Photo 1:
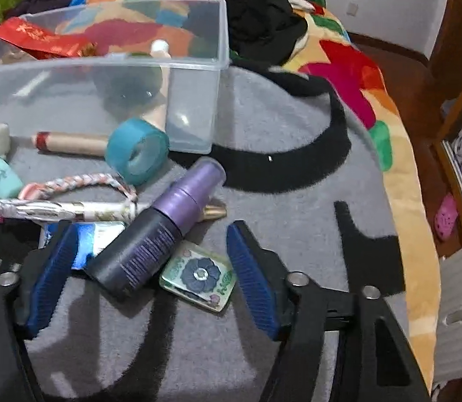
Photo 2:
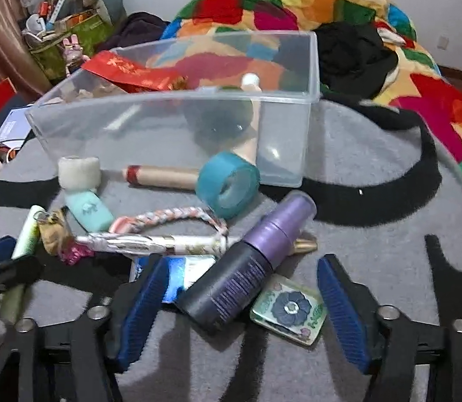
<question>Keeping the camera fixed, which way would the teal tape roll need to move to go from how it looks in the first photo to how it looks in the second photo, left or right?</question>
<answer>right</answer>
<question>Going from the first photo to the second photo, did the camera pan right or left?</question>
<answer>left</answer>
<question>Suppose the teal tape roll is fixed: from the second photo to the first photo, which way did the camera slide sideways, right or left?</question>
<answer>right</answer>
